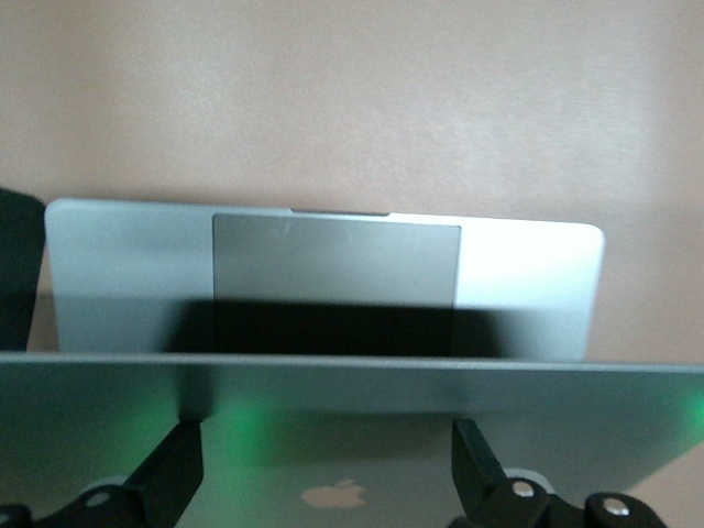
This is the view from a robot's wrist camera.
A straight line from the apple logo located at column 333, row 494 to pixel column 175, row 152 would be 18.6cm long.
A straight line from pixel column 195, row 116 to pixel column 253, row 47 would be 4.6cm long.
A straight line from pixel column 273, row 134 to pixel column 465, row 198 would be 11.2cm long.
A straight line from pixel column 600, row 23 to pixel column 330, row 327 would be 22.1cm long.
